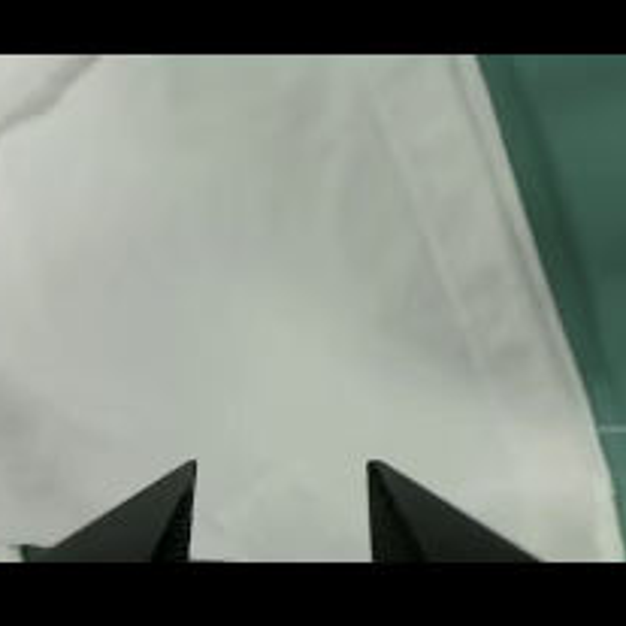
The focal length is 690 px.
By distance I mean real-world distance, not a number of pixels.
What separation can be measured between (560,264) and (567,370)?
0.092 ft

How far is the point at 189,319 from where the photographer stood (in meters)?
0.266

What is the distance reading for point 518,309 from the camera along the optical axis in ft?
0.593

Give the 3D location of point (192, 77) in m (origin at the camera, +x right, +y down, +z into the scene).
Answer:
(-0.038, -0.074, 0.219)

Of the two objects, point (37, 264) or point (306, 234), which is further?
point (37, 264)

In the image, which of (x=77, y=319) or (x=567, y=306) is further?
(x=77, y=319)

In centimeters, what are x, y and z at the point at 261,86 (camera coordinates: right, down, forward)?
(-1.5, -6.6, 20.4)

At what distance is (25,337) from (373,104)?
0.809 ft

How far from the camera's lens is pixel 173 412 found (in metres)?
0.296

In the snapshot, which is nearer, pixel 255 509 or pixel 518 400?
pixel 518 400

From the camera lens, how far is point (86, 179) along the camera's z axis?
0.272 m

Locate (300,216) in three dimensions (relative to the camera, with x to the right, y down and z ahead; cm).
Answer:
(-0.4, -2.9, 21.3)

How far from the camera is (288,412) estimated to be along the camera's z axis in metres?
0.250

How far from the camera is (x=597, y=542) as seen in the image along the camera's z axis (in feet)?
0.624

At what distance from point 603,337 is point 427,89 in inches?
2.88

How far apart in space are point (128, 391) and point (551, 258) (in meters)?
0.206

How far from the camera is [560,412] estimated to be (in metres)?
0.184

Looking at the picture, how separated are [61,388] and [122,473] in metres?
0.054

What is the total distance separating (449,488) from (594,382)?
62 millimetres

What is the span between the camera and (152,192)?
25.1cm

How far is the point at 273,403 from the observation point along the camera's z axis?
253 millimetres
